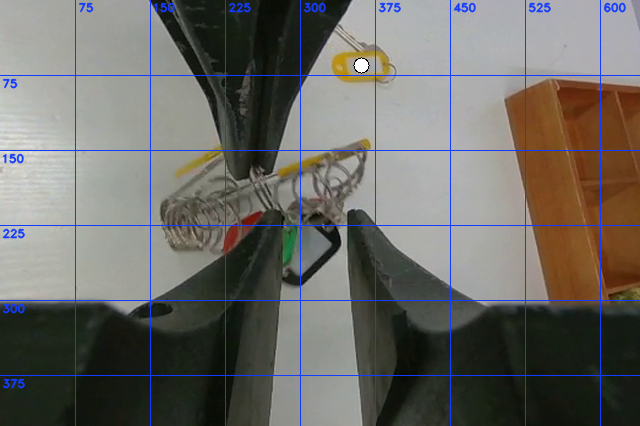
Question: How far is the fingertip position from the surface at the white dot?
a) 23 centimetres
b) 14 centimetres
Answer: a

